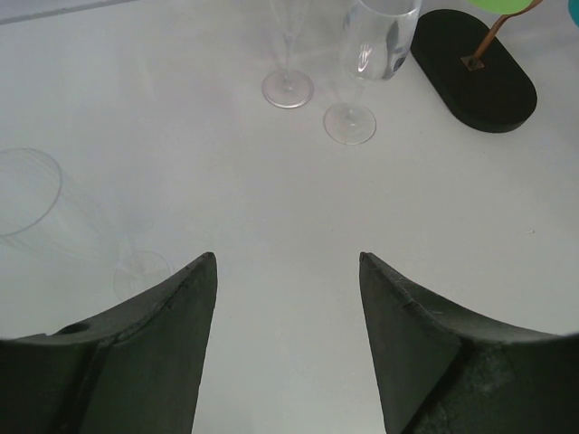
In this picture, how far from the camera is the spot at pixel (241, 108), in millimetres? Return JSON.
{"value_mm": 467}

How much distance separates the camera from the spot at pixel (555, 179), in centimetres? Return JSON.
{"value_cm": 43.8}

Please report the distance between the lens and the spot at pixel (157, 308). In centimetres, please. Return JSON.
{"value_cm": 8.8}

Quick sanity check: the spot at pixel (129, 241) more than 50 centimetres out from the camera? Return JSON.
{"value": false}

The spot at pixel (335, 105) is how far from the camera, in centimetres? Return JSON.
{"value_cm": 47.1}

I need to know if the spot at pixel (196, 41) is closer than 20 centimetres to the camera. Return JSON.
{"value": false}

